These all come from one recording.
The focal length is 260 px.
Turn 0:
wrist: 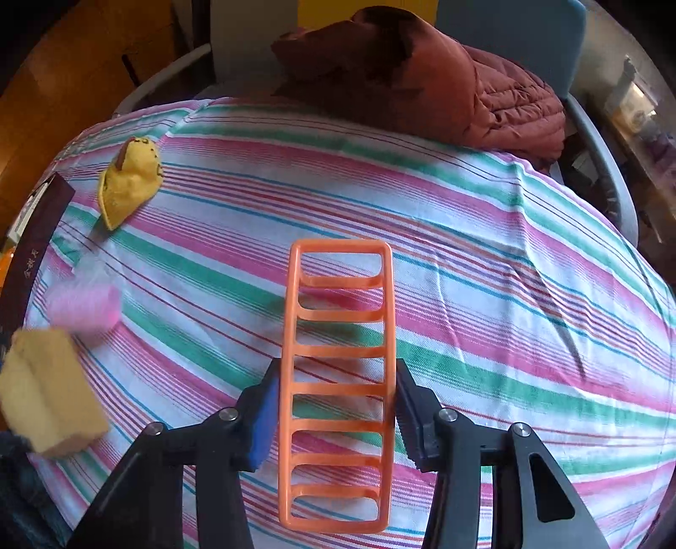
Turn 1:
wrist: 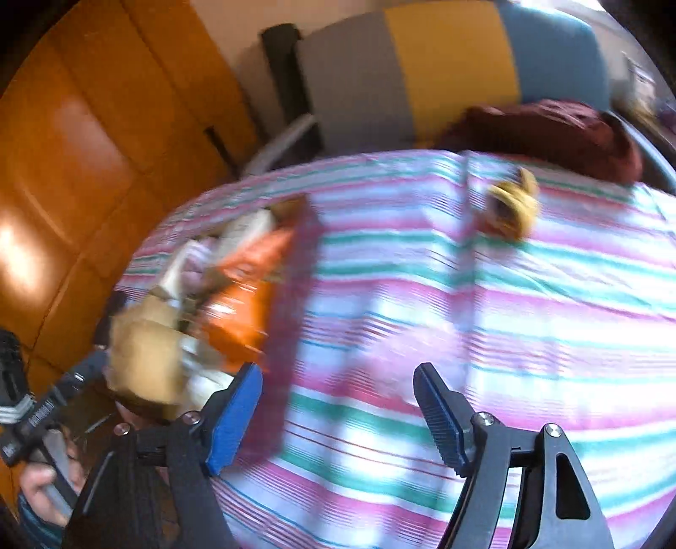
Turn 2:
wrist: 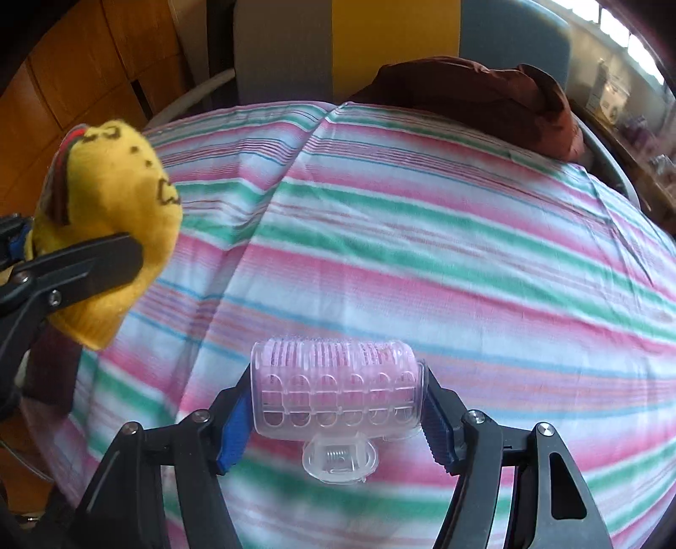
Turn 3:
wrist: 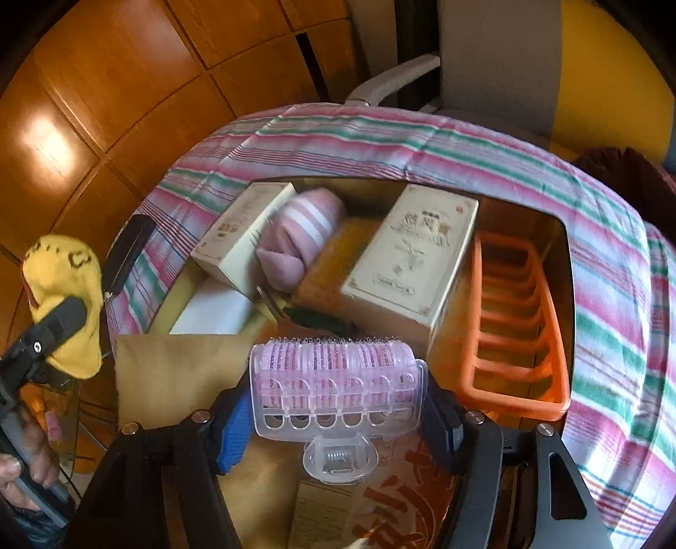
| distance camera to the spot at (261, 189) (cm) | 22.1 |
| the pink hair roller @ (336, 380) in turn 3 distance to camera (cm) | 9.8 |
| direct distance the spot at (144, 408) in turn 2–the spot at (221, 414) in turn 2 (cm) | 14.8 |
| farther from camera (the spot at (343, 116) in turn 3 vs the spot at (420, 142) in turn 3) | spot at (343, 116) in turn 3 |
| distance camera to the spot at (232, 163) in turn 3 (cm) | 38.9 |
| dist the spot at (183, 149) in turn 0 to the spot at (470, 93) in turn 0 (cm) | 27.8 |
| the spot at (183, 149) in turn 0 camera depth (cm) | 21.5 |
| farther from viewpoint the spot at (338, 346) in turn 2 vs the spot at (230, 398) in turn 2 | spot at (338, 346) in turn 2 |
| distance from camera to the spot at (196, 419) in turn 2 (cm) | 6.7 |
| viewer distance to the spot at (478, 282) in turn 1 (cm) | 20.8 |
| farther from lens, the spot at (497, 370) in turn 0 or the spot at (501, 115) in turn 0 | spot at (501, 115) in turn 0 |
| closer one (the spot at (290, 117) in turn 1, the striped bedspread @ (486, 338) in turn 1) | striped bedspread @ (486, 338) in turn 1 |
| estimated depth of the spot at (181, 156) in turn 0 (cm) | 21.0 |
